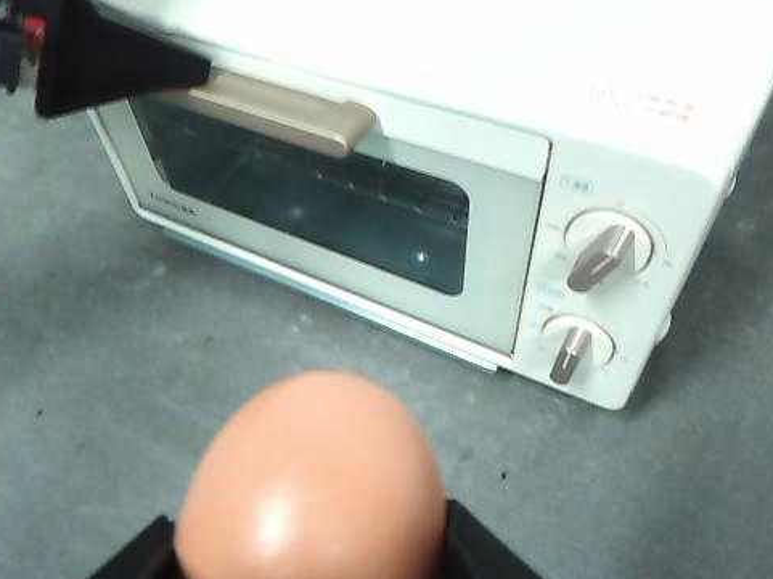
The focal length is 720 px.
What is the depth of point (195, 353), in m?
0.499
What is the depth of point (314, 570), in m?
0.096
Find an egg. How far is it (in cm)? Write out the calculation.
Location: (310, 525)
Opposite edges: (177, 558), (439, 558)
Size in pixels = 439 − 177 = 262 px
True size ≈ 3.8 cm
Depth = focal length × true size / size in pixels = 720 × 3.8 / 262 = 10.4 cm
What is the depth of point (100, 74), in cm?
32.2
